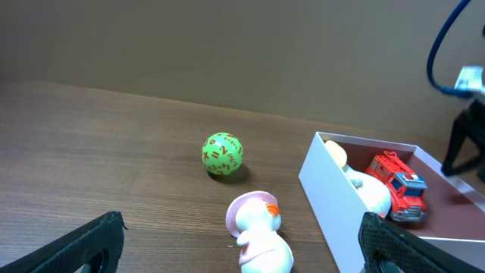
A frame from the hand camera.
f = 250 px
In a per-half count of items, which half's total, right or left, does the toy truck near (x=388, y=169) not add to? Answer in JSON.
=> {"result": "left"}
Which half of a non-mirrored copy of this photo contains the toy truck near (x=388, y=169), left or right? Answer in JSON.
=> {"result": "right"}
